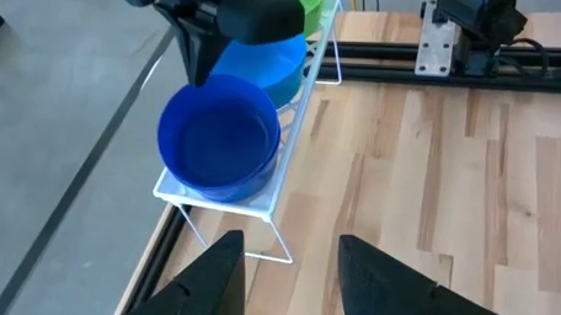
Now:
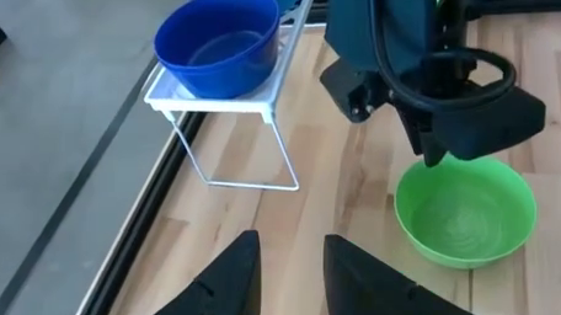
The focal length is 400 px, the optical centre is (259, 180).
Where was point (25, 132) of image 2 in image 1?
[24, 125]
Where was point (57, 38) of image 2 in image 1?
[56, 26]
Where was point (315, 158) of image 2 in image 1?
[309, 229]
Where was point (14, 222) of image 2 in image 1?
[14, 218]
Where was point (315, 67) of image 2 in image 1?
[313, 129]
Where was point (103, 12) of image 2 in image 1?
[103, 1]
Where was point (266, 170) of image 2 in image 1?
[261, 242]
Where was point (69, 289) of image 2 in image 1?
[69, 289]
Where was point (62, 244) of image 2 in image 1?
[62, 243]
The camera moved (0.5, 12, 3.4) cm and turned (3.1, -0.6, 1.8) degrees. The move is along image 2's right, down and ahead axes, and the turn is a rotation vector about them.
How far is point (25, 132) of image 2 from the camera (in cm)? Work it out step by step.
In image 1: (24, 125)
Lens distortion: small
Without the rotation = (24, 125) rotated by (-3.1, 0.6, -1.8) degrees = (30, 154)
Disparity in y = 154 - 132 = 22 px
Pixels from centre = 154 - 180 = -26 px
Depth = (focal length * move down - pixels from centre * move ahead) / disparity = (400 * 12 - (-26) * 3.4) / 22 = (4800 - (-88.4)) / 22 = 4888.4 / 22 = 222.2 cm
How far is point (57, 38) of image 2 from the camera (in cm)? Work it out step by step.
In image 1: (56, 26)
Lens distortion: small
Without the rotation = (56, 26) rotated by (-3.1, 0.6, -1.8) degrees = (61, 57)
Disparity in y = 57 - 38 = 19 px
Pixels from centre = 57 - 180 = -123 px
Depth = (focal length * move down - pixels from centre * move ahead) / disparity = (400 * 12 - (-123) * 3.4) / 19 = (4800 - (-418.2)) / 19 = 5218.2 / 19 = 274.6 cm
